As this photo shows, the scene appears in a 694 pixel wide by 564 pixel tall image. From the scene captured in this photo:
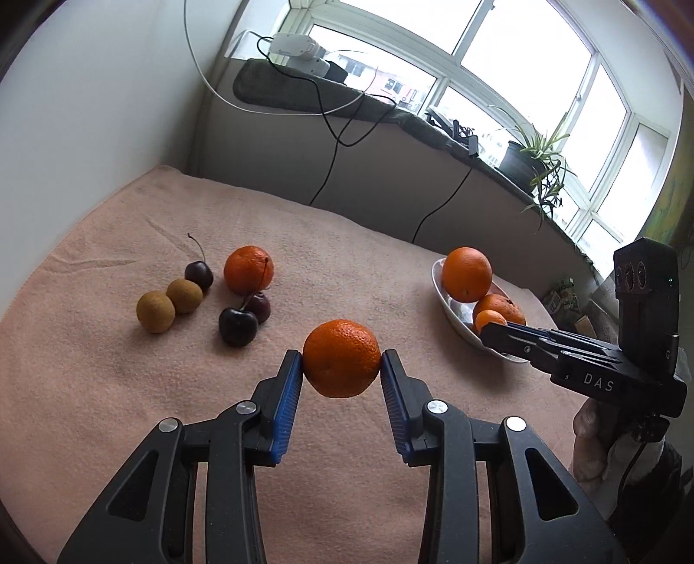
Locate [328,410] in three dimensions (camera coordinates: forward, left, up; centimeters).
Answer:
(15.9, 0.8, -7.8)

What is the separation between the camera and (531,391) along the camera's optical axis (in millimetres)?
255

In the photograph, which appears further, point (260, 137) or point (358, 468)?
point (260, 137)

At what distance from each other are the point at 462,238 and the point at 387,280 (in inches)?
15.34

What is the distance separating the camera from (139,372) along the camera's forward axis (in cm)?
12.1

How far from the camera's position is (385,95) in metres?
1.01

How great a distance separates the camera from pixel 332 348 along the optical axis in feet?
0.35

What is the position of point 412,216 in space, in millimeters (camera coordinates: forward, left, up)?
(541, -151, 154)

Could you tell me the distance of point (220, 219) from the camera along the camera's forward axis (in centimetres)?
26.5

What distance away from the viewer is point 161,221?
0.22 meters

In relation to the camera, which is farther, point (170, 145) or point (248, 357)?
point (170, 145)

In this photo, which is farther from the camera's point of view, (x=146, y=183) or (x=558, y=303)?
(x=558, y=303)

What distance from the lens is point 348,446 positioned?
144 millimetres

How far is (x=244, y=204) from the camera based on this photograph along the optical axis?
0.31m

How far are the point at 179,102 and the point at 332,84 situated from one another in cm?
25.6

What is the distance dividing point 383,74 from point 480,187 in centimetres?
87.9

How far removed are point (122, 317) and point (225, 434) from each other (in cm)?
14.4

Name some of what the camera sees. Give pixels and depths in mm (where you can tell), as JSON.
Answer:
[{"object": "mandarin", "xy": [341, 359], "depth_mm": 105}, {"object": "blanket", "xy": [108, 391]}]
